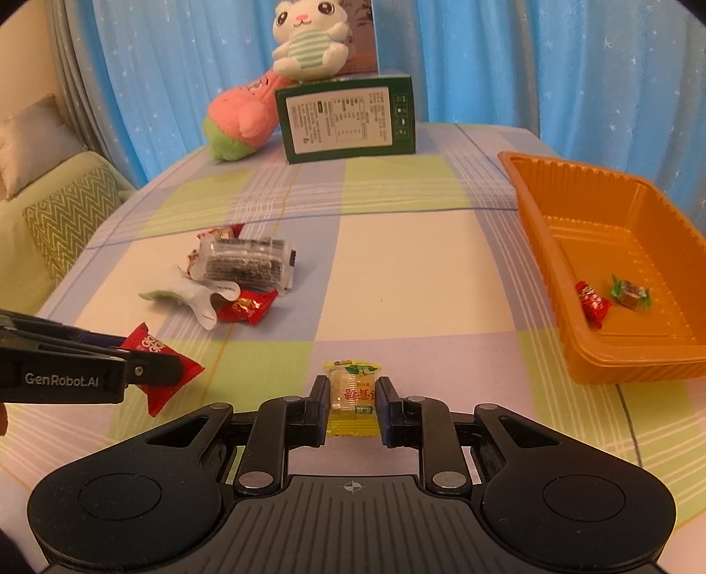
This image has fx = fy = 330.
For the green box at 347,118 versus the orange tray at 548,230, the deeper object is the green box.
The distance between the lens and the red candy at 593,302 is 20.7 centimetres.
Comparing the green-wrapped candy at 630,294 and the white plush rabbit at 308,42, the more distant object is the white plush rabbit.
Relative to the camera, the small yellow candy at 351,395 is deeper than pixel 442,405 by 4.5 centimetres.
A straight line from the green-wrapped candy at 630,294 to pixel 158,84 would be 138.0 centimetres long.
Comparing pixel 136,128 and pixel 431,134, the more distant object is pixel 136,128.
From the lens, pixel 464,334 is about 22.8 centimetres away.
